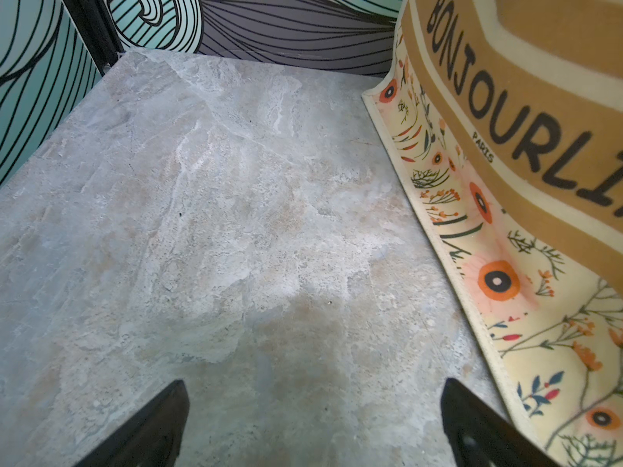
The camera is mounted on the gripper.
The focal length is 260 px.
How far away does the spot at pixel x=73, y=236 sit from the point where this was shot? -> 190 mm
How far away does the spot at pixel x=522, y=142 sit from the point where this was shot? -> 160 mm
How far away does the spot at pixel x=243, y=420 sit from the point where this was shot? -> 137 mm
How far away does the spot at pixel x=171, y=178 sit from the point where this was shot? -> 228 mm
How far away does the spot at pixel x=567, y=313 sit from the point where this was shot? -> 157 mm
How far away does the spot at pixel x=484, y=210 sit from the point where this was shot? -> 201 mm
